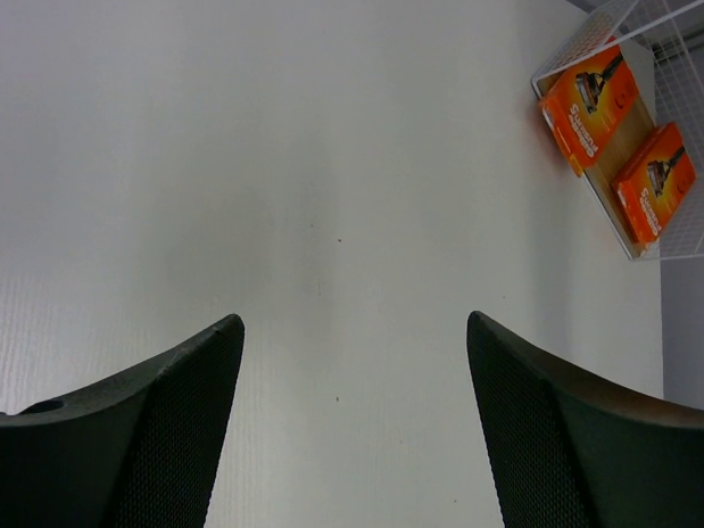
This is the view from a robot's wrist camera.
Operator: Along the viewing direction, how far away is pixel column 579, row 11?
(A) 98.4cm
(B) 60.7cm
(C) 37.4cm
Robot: B
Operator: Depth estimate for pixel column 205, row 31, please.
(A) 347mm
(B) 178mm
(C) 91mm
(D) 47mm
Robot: A
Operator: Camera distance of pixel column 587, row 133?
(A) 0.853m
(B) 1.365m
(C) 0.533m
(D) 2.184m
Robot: C
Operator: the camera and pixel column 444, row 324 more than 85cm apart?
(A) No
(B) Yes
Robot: A
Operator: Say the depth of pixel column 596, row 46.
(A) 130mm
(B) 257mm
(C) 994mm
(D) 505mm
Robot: D
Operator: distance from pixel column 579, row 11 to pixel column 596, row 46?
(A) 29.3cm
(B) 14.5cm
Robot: B
